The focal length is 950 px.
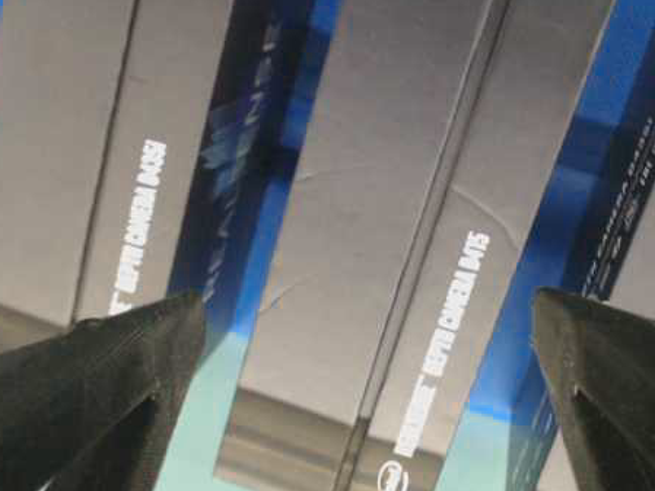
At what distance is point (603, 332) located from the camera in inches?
4.90

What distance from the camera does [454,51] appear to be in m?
0.201

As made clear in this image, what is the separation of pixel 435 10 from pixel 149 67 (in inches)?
2.61

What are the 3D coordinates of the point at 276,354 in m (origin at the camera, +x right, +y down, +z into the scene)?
(-0.012, 0.027, 0.230)

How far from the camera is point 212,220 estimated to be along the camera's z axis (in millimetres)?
254

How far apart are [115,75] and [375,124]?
6.1cm

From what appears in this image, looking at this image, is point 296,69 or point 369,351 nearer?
point 369,351

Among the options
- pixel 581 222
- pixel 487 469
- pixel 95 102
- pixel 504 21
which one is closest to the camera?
pixel 504 21

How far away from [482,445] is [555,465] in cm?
12.4

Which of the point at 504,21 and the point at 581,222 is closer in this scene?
the point at 504,21

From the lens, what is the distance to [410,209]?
213 mm

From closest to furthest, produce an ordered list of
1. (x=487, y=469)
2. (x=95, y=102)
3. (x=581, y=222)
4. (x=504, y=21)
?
(x=504, y=21)
(x=95, y=102)
(x=581, y=222)
(x=487, y=469)

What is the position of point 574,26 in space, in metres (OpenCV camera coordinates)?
(0.051, -0.045, 0.194)

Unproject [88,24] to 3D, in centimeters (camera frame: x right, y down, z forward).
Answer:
(-5.4, -5.0, 21.9)

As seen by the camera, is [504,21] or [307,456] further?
[307,456]

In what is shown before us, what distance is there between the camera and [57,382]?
0.108m

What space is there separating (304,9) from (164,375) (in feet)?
0.541

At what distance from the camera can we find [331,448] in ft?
0.765

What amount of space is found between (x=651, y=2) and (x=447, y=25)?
10.3cm

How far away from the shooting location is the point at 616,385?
0.396 feet

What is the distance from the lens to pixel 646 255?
20.4 centimetres

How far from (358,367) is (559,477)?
55 millimetres

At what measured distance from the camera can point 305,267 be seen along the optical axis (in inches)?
8.74
